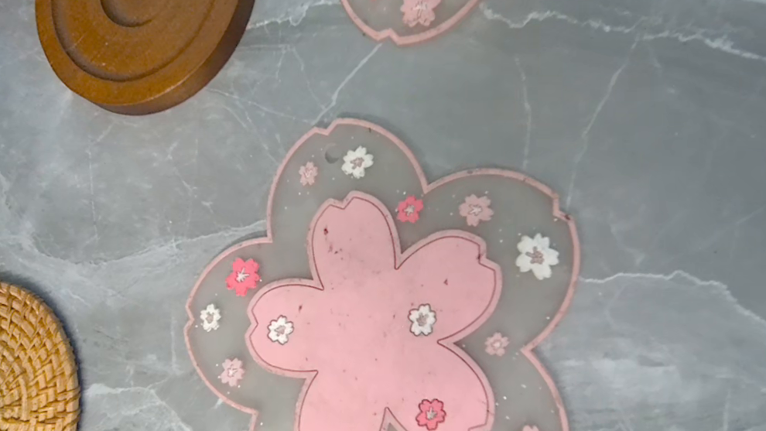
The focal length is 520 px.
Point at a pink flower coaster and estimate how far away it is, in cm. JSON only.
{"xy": [372, 323], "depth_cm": 19.9}
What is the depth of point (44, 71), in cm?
25.5
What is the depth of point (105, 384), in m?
0.232
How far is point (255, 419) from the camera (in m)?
0.209
